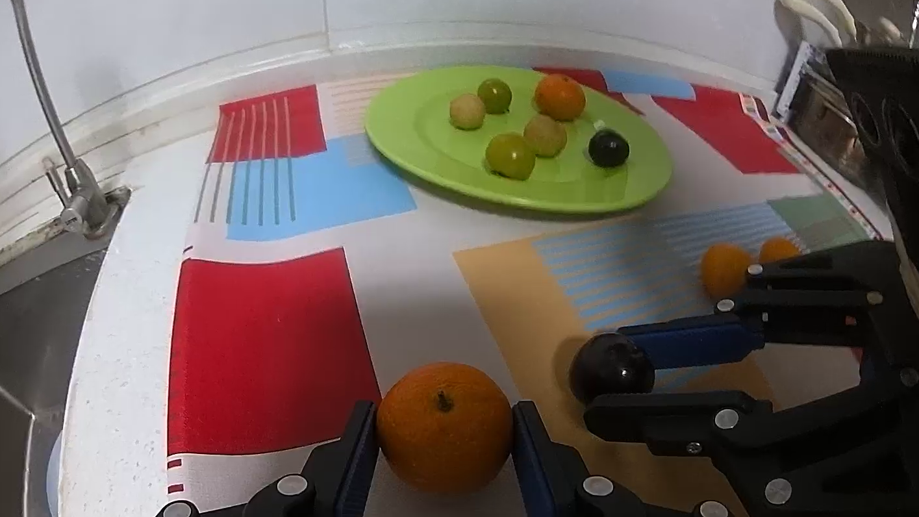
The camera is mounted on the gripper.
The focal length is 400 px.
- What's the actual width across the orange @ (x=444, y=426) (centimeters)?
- roughly 3.7 cm
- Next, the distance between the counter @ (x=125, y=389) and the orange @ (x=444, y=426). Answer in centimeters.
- 15.1 cm or so.
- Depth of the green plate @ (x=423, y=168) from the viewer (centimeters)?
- It's about 20.3 cm away.
